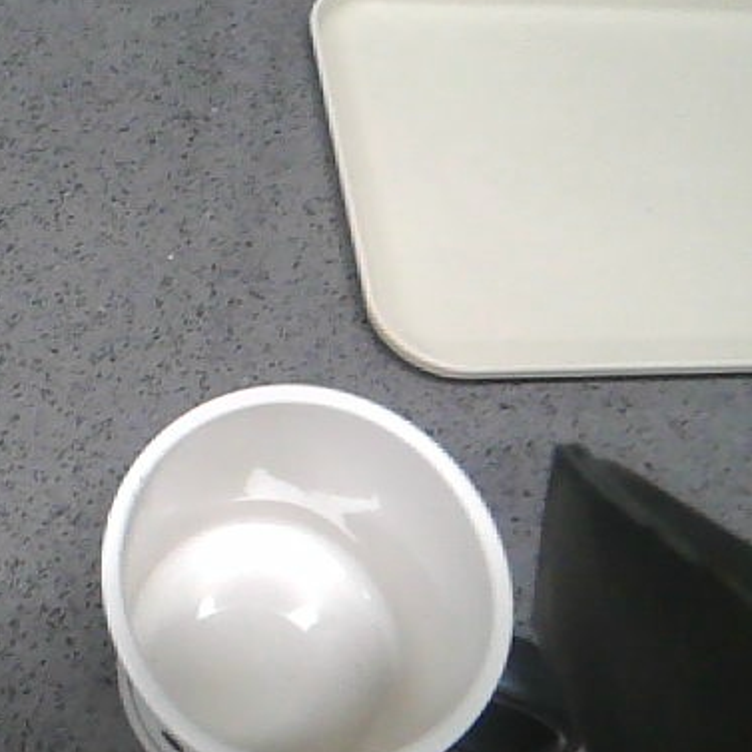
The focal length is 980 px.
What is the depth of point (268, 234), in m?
0.389
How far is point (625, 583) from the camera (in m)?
0.092
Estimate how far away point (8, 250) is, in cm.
37.0
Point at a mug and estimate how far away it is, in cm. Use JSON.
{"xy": [308, 593], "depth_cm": 30.8}
